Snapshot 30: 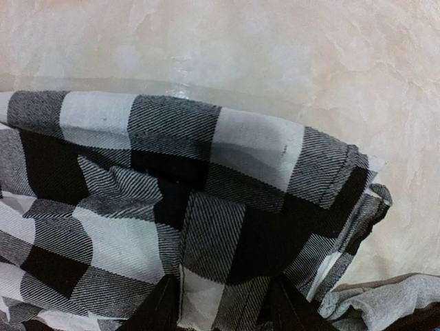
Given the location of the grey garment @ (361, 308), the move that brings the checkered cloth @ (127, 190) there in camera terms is 12.3 centimetres right, 7.5 centimetres down and 1.1 centimetres forward.
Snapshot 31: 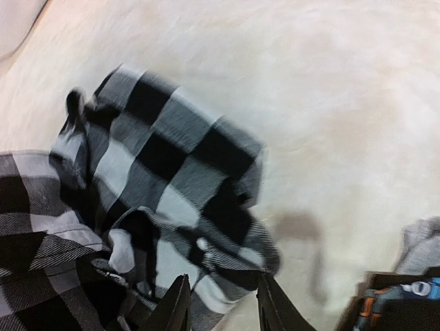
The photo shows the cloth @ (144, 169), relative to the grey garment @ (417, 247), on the left.
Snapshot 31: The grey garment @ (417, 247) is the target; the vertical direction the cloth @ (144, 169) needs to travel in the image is down.
